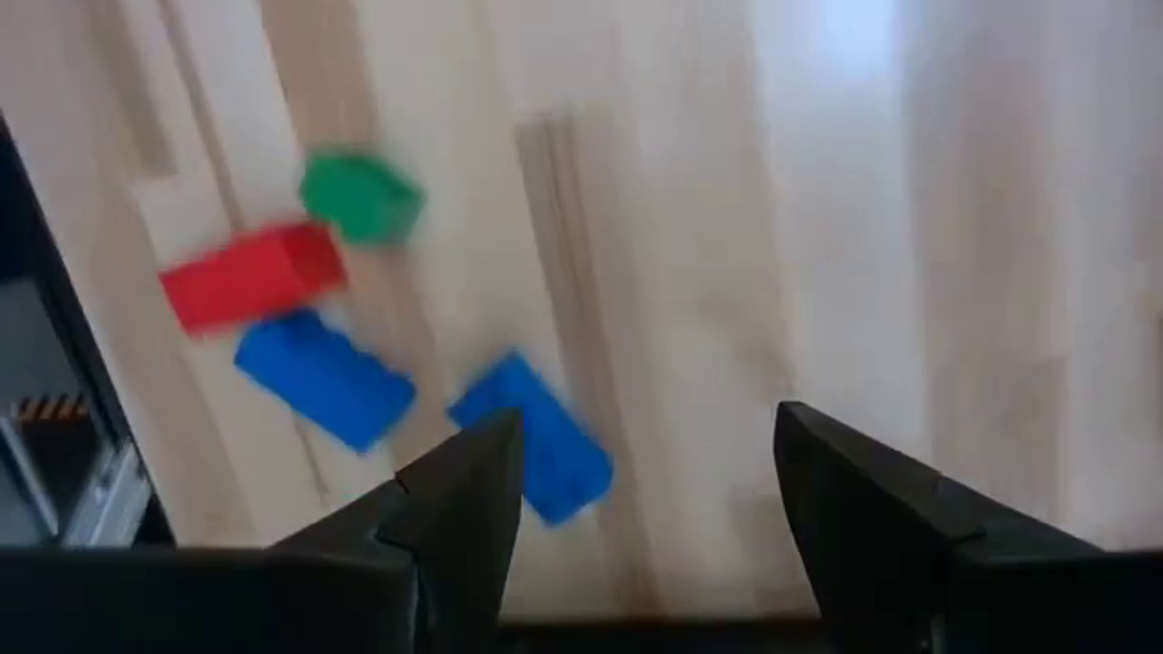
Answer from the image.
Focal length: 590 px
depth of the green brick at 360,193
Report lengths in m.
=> The green brick at 360,193 sits about 0.207 metres away.
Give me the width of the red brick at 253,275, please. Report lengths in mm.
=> About 34 millimetres.
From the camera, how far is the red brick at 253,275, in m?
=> Somewhere near 0.223 metres.
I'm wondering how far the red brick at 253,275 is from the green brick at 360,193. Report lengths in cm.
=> 5.7 centimetres
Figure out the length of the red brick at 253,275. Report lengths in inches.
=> Approximately 2.6 inches.
